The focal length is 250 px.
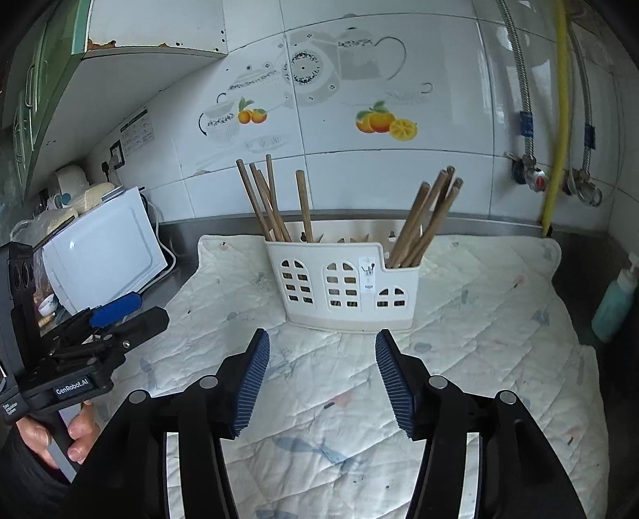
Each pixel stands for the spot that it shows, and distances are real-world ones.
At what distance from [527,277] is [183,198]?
2.629 ft

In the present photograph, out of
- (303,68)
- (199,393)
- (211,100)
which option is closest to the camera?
(199,393)

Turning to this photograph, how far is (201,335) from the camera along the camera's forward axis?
377mm

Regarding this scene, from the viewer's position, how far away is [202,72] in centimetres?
38.1

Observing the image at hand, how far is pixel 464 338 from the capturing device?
0.977 ft

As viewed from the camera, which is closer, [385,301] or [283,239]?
[385,301]

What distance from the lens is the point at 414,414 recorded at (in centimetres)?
6.4

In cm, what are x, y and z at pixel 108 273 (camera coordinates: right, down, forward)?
(-50.1, 2.5, 44.0)

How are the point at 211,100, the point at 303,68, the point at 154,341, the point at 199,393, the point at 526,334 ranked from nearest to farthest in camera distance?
the point at 199,393 < the point at 526,334 < the point at 303,68 < the point at 154,341 < the point at 211,100

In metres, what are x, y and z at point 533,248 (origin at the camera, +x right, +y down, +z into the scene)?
(0.382, -0.026, 0.328)

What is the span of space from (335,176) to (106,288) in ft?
1.879

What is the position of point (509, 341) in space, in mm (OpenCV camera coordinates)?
(272, 112, 269)

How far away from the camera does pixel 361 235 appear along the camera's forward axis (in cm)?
33.8

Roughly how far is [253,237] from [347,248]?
0.297 metres

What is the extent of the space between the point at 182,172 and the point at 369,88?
0.470m

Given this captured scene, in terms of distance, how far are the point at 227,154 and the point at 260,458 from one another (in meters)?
0.529

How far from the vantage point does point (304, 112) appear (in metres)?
0.388

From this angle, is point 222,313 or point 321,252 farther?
point 222,313

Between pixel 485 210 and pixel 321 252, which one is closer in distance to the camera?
pixel 321 252

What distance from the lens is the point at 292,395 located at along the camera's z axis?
27.1 centimetres

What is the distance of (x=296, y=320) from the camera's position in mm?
374

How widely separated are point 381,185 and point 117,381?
22.80 inches

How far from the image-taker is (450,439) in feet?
0.155
